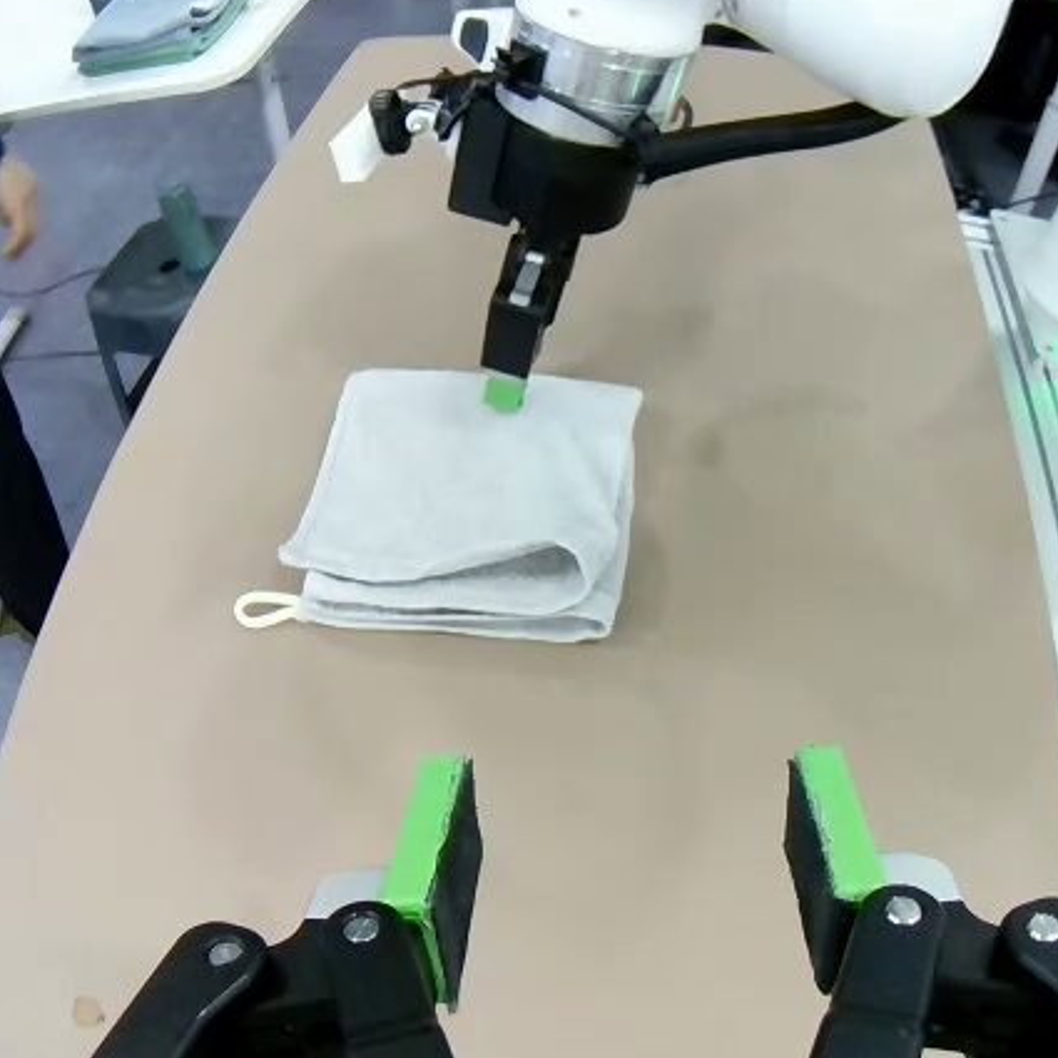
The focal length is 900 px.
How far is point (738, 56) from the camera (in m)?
0.840
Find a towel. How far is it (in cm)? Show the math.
Position in the image: (466, 516)
Edge pixels: (312, 497), (631, 512)
Apparent size = sqrt((631 - 312)^2 + (512 - 497)^2) = 319 px
True size ≈ 19.1 cm
Distance from the camera = focal length * true size / apparent size = 900 * 19.1 / 319 = 53.9 cm
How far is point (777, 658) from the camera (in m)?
0.478
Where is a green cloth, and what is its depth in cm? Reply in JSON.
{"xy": [177, 53], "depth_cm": 84.0}
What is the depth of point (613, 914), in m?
0.402
